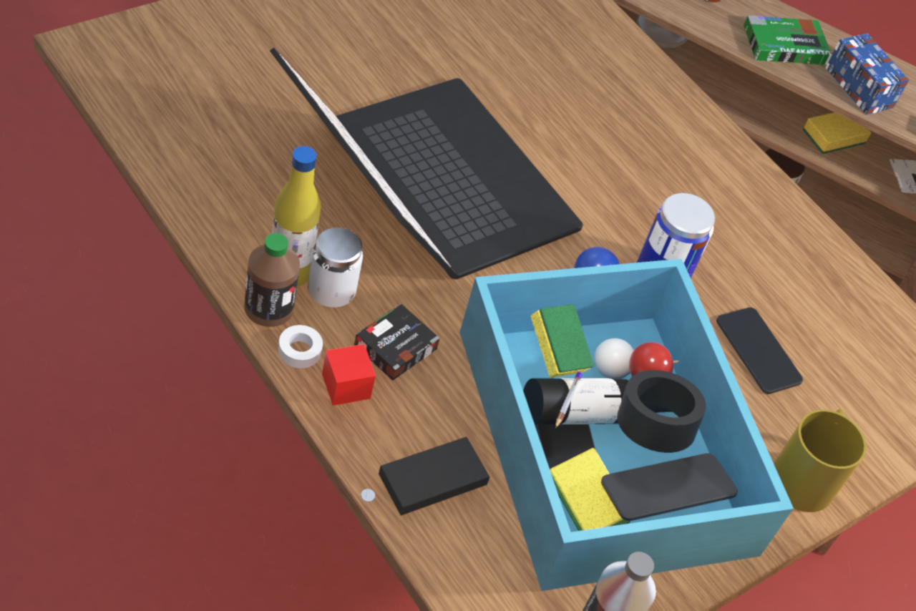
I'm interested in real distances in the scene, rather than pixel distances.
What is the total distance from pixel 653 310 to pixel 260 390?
1.045 metres

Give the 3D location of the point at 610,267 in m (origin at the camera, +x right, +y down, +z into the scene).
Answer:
(0.206, -0.051, 1.923)

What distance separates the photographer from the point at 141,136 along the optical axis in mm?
2087

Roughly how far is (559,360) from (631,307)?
0.231 meters

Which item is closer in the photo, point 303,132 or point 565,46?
point 303,132

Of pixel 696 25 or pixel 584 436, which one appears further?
pixel 696 25

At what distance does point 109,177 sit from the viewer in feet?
10.125

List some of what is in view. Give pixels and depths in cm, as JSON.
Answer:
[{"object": "mug", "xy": [827, 445], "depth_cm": 189.4}]

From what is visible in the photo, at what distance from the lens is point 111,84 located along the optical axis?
7.029ft

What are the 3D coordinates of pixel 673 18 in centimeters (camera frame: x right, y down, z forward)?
(39.7, -52.9, 261.7)

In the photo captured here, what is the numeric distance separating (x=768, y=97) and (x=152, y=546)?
4.710 ft

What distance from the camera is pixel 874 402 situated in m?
2.014

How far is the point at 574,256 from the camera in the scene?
82.23 inches

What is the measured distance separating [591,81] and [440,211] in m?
0.427

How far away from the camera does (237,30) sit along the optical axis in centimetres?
226.8

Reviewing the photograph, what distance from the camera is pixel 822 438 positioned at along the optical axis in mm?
1891

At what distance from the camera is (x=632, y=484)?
1.763 metres

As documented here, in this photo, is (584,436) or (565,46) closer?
(584,436)
